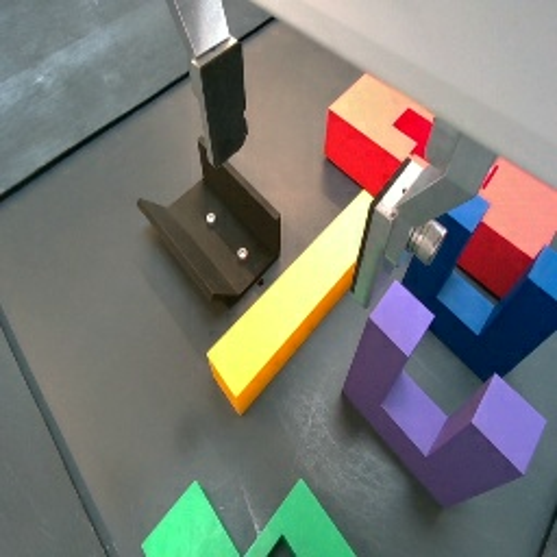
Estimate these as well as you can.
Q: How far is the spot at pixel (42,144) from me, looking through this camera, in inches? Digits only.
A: 16.0
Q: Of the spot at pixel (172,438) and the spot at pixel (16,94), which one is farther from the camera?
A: spot at pixel (16,94)
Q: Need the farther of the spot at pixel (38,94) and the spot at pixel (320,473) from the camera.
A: spot at pixel (38,94)
